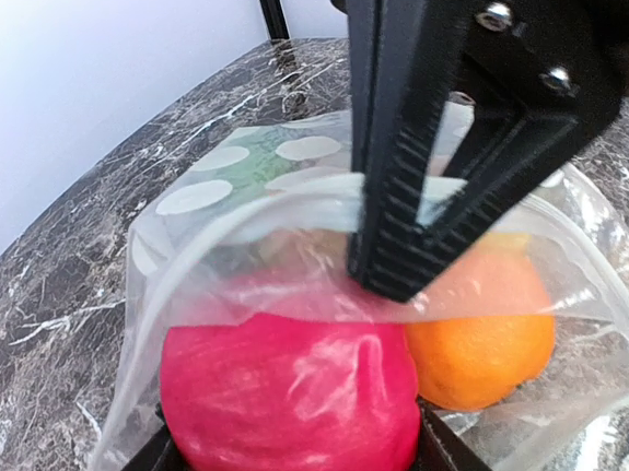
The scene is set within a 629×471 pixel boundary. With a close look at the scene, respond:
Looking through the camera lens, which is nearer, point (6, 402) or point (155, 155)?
point (6, 402)

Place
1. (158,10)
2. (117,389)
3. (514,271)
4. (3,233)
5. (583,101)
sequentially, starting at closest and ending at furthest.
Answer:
1. (583,101)
2. (514,271)
3. (117,389)
4. (3,233)
5. (158,10)

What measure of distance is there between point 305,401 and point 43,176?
1.692 feet

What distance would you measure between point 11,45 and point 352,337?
1.727 ft

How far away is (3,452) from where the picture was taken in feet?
0.590

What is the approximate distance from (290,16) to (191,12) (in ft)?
0.779

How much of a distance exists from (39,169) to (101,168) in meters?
0.094

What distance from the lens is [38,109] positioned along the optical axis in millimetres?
383

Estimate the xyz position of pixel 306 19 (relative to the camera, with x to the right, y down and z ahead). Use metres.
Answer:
(-0.011, -0.445, 0.684)

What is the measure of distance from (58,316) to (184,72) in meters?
0.463

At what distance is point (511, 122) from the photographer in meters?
0.086

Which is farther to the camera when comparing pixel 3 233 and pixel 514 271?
pixel 3 233

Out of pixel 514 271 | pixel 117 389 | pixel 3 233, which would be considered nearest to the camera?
pixel 514 271

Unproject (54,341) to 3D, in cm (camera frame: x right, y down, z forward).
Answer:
(-21.3, 8.9, 24.9)

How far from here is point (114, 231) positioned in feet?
1.091

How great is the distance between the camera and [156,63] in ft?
1.704

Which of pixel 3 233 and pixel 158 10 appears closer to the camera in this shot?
pixel 3 233

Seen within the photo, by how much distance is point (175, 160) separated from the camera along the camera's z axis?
1.307 feet

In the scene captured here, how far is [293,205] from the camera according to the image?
0.077m

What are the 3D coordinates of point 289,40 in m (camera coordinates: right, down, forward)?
(-0.043, -0.359, 0.629)

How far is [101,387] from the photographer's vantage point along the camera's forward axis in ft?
0.704

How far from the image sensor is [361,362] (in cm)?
7.9

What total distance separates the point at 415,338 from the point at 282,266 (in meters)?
0.076
